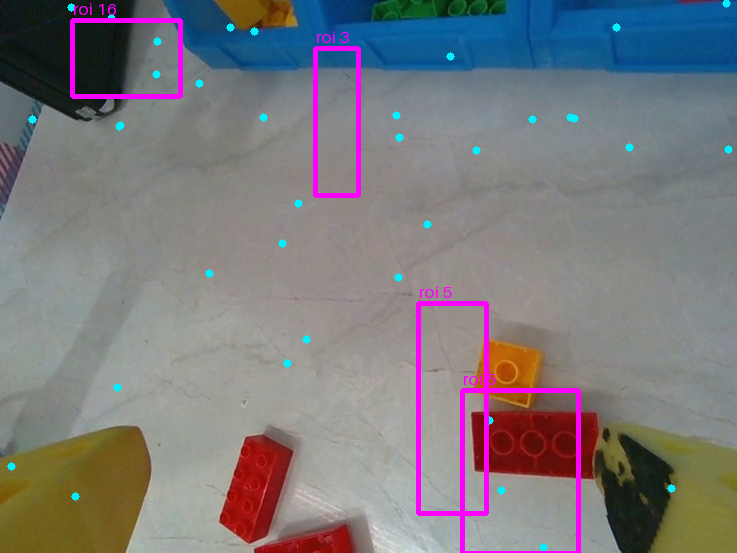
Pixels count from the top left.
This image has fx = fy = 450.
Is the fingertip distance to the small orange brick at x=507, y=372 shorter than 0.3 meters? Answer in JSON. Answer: {"estimate": true}
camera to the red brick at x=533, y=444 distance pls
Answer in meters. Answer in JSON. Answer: {"estimate_m": 0.238}
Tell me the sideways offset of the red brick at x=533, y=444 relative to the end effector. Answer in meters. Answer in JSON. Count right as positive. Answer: {"right_m": 0.088}
